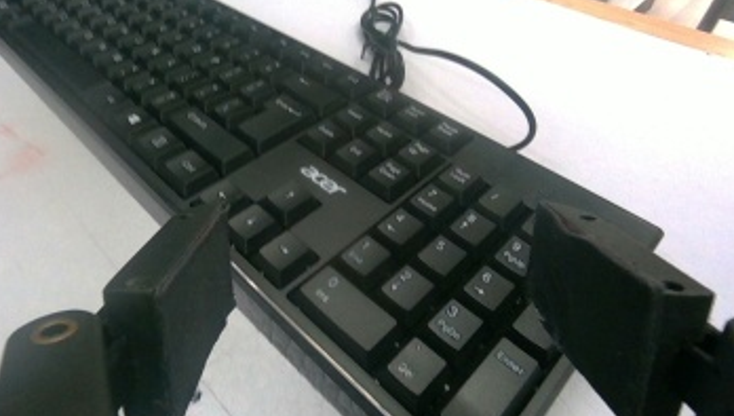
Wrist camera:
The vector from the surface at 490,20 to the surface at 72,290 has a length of 335 mm.
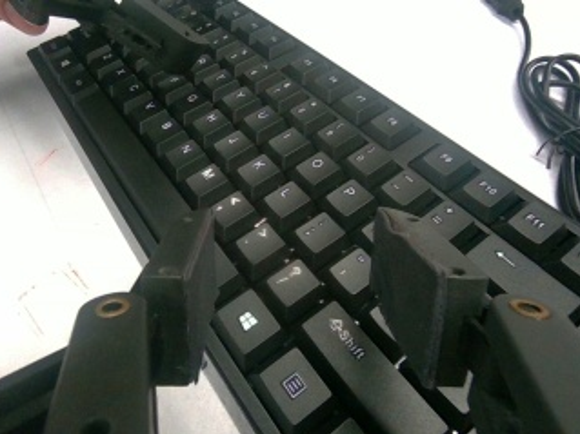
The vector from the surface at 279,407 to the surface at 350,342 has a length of 28 mm.
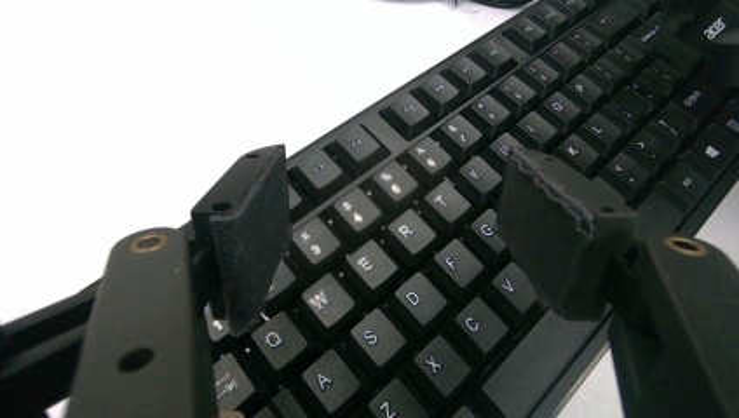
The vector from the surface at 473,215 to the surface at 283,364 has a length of 84 mm.
